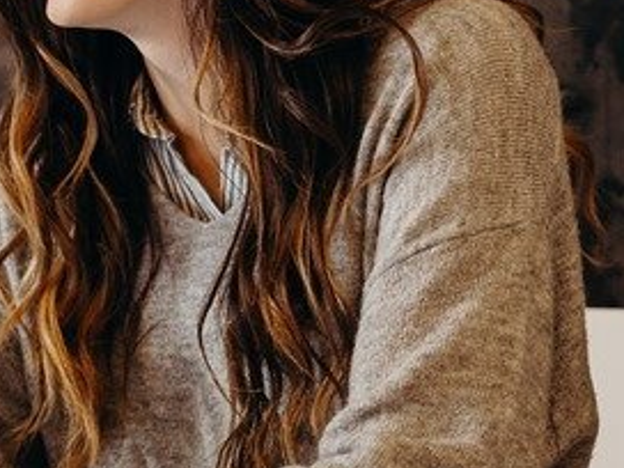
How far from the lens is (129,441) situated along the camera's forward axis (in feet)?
5.33

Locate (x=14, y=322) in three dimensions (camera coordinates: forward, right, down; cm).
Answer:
(164, -22, 7)

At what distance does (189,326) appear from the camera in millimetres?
1608

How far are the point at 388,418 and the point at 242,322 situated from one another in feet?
0.75

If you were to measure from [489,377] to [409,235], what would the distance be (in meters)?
0.12

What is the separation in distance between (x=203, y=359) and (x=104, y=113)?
24 cm

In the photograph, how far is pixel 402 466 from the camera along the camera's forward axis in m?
1.33

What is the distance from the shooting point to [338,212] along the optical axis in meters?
1.52

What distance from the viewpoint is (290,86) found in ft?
5.16

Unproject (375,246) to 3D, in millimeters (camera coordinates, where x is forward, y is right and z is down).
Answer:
(1515, 43, 8)

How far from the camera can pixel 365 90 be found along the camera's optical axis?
1.56 meters

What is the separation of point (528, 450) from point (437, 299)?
0.11 metres

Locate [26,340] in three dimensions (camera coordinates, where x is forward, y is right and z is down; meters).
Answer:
(1.66, -0.21, 0.08)

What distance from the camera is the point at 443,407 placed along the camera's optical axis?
1.36m

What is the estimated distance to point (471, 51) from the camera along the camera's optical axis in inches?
59.6

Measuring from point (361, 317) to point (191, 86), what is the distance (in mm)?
274

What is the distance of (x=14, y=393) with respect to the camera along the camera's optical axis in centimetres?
169
